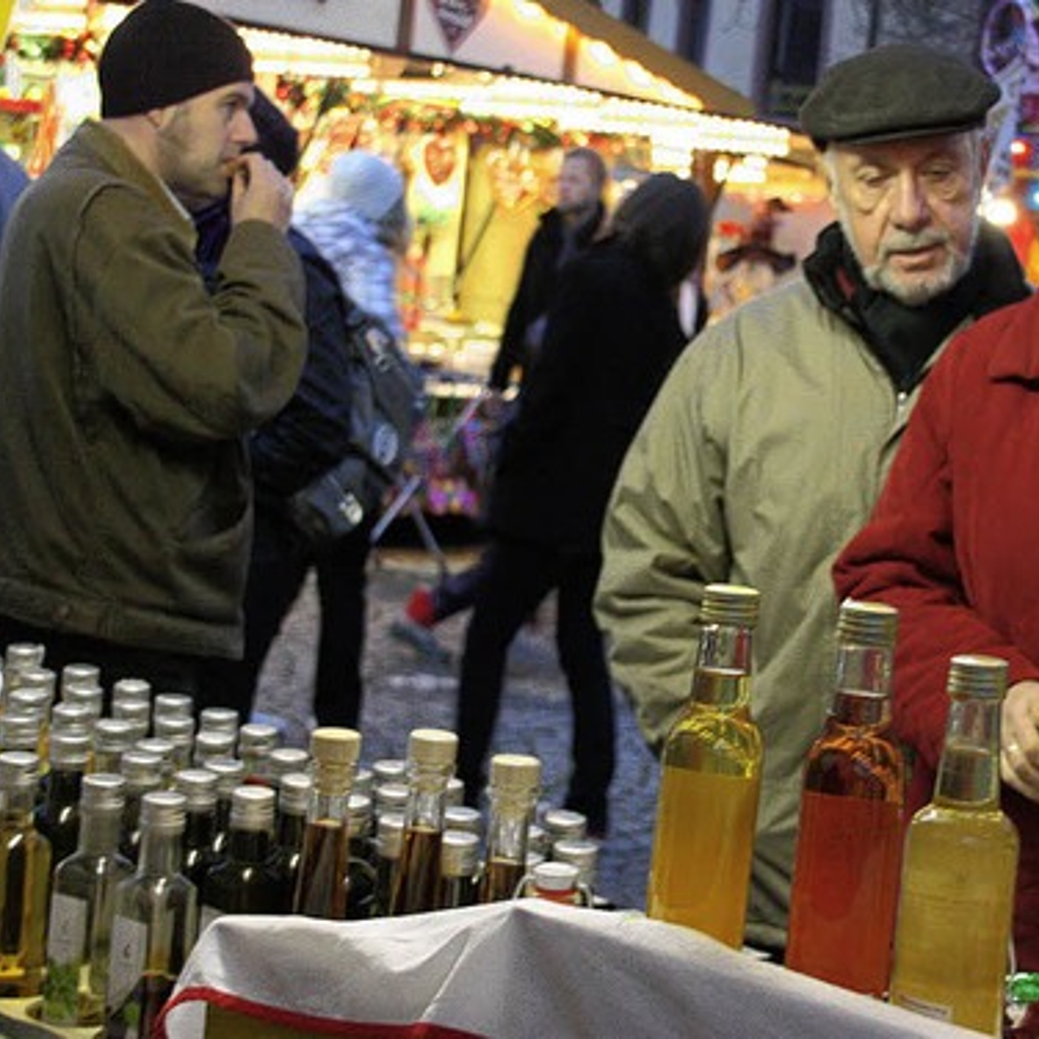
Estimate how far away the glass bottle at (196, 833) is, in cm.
255.5
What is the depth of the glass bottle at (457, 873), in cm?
237.9
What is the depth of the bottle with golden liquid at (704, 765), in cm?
203.9
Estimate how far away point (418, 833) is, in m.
2.424
